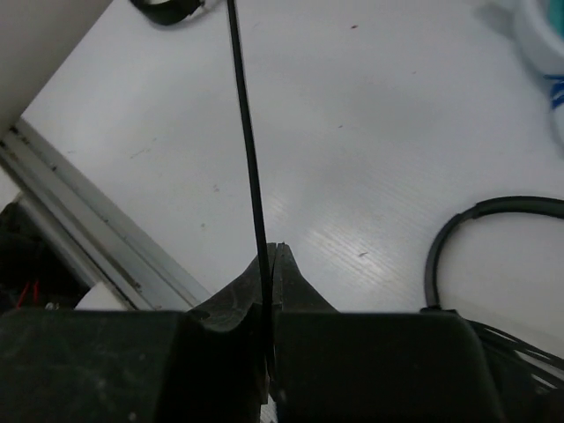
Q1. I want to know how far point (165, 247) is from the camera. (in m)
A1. around 0.355 m

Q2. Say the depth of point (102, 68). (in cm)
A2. around 49.2 cm

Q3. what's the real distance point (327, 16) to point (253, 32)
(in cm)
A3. around 9.1 cm

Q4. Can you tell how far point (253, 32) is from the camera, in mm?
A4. around 414 mm

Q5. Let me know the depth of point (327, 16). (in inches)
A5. around 15.1 in

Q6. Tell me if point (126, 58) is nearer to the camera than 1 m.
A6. yep

